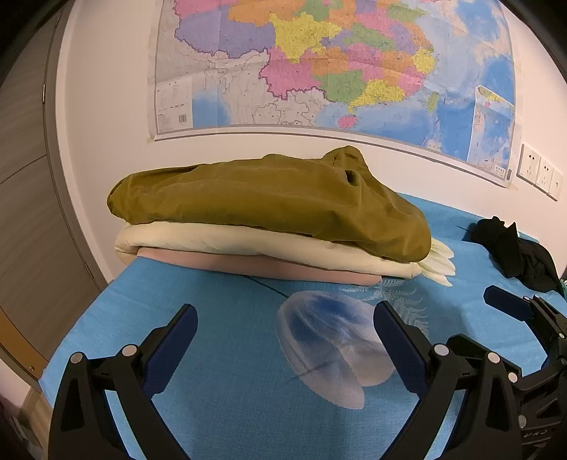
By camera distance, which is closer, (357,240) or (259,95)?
(357,240)

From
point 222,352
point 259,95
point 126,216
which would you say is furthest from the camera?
point 259,95

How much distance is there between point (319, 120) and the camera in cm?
37.9

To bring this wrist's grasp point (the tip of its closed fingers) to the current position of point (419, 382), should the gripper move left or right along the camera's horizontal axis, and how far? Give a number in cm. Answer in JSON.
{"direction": "right", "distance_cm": 4.8}

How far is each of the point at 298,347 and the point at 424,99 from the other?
1.541 feet

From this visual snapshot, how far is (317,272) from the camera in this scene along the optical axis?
24.8 cm

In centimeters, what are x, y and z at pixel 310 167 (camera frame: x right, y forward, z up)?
(3.5, 28.3, 10.3)

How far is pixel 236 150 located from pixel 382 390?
50.3 centimetres

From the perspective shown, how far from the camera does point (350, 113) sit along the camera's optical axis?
1.166 feet

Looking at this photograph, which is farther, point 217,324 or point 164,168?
point 164,168

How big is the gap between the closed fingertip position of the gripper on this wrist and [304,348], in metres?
0.086

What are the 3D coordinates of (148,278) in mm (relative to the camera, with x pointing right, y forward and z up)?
(-184, 250, -48)

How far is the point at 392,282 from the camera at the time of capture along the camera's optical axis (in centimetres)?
25.4

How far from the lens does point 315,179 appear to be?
261 mm

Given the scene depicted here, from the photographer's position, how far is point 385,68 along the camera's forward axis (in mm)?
278

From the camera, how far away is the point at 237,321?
0.209 m

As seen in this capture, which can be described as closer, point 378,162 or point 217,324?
point 217,324

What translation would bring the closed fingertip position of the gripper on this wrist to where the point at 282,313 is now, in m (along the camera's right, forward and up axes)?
(-0.002, 0.088, -0.039)

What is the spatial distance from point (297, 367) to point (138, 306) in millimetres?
192

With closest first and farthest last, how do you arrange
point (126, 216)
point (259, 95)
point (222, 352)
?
1. point (222, 352)
2. point (126, 216)
3. point (259, 95)

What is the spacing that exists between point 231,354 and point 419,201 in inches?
18.27

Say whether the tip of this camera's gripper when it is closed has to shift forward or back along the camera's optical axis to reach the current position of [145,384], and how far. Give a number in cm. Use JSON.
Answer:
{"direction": "back", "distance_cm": 7.8}

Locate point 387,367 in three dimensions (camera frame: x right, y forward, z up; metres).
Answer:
(0.097, 0.163, -0.116)

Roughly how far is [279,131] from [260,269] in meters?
0.308

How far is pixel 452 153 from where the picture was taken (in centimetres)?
33.4

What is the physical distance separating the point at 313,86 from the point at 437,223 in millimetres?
395

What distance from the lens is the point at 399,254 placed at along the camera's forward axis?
0.723 feet
